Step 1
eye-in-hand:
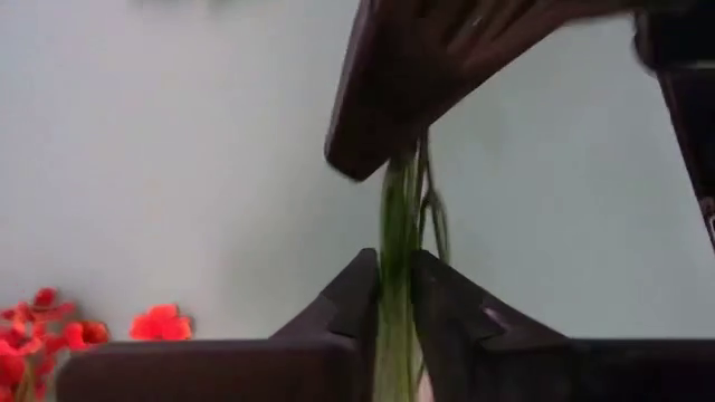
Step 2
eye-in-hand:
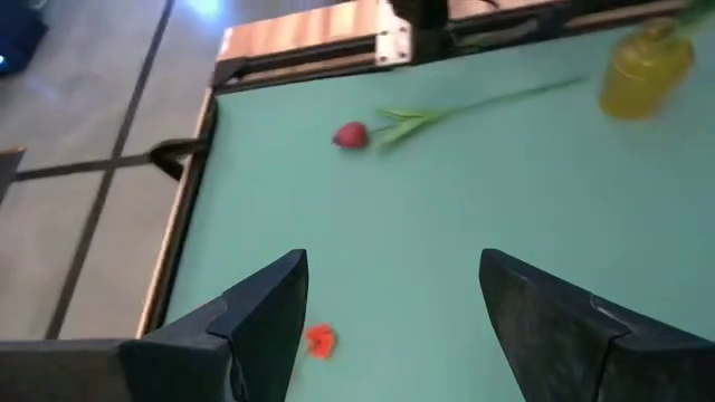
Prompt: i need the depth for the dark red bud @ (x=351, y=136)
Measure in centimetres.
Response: About 49.6 cm

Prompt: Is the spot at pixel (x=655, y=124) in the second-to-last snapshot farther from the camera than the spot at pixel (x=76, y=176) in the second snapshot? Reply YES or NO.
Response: NO

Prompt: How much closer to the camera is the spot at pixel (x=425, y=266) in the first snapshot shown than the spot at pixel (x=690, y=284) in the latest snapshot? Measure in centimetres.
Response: 25.4 cm

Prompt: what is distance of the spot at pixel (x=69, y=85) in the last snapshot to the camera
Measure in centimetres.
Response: About 233.0 cm

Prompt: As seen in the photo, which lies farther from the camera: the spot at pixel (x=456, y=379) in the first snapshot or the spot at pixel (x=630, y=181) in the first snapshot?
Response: The spot at pixel (x=630, y=181) in the first snapshot

